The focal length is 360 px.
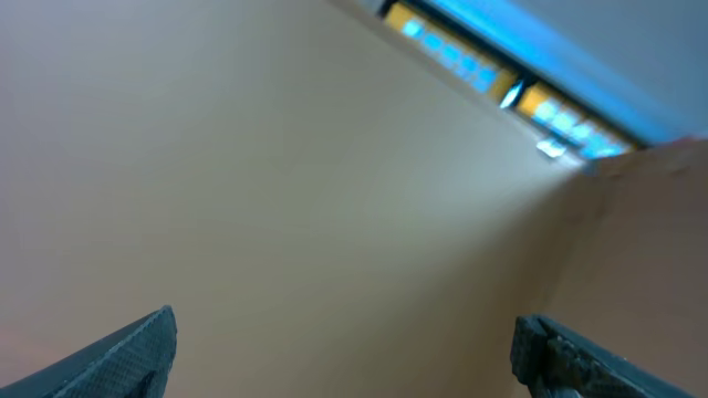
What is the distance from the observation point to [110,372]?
69 mm

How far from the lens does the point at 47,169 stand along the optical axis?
1.484 feet

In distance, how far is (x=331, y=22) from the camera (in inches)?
19.48

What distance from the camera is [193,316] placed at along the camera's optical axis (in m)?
0.483

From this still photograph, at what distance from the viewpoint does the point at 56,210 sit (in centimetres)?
45.6

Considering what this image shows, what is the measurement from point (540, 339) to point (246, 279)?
0.455m

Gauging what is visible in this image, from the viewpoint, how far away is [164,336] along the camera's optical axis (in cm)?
9.0

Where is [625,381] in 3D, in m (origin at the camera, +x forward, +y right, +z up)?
(0.061, 0.047, -0.032)

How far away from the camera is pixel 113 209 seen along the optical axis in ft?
1.530

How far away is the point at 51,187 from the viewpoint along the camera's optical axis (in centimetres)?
45.4

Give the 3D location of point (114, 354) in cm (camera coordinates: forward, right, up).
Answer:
(7.0, -4.6, -3.1)

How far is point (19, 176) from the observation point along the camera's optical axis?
448mm

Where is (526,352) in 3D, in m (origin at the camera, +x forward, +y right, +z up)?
(0.093, 0.046, -0.040)
